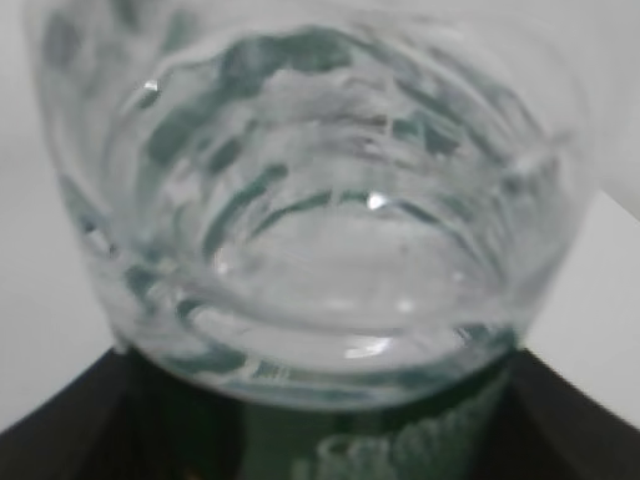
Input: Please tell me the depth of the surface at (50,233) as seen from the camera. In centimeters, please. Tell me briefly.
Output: I'd estimate 22.8 centimetres.
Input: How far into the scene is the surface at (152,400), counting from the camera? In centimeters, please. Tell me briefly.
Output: The surface at (152,400) sits about 9.6 centimetres away.
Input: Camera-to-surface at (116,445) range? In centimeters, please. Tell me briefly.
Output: Estimated at 8.0 centimetres.
